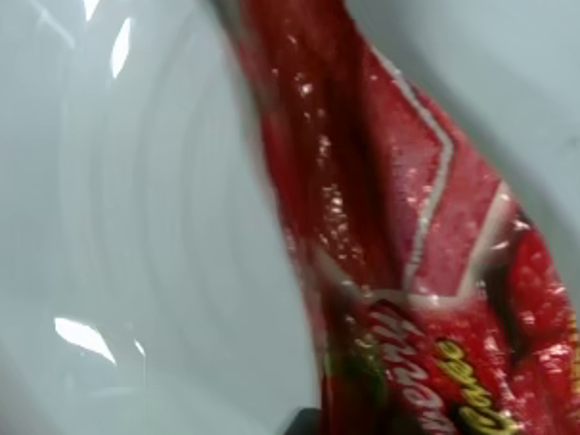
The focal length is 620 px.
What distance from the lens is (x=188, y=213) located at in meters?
0.097

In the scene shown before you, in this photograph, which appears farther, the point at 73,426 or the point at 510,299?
the point at 73,426

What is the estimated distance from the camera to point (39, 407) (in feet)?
0.361

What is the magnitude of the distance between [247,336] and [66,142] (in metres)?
0.041

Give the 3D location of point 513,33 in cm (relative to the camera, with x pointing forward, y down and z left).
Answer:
(8.2, -2.5, -3.1)

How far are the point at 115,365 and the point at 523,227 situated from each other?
2.72 inches

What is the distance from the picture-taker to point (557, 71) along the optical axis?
0.083m

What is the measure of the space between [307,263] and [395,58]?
0.032 meters

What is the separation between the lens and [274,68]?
0.086 m

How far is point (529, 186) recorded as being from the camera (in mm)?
87

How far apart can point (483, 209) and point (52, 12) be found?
68mm

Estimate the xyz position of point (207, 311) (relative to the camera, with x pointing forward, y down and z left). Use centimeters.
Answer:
(10.1, 1.5, 1.3)

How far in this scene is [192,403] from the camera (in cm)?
10.5

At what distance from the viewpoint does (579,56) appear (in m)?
0.082

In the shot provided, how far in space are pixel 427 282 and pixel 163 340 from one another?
44 mm

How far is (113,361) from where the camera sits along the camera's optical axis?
0.106 m

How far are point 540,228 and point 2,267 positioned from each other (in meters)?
0.084

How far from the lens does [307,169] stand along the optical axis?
0.087 m

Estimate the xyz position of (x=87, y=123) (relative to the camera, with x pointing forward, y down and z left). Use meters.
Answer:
(0.097, -0.014, 0.030)

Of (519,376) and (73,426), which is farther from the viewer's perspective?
(73,426)
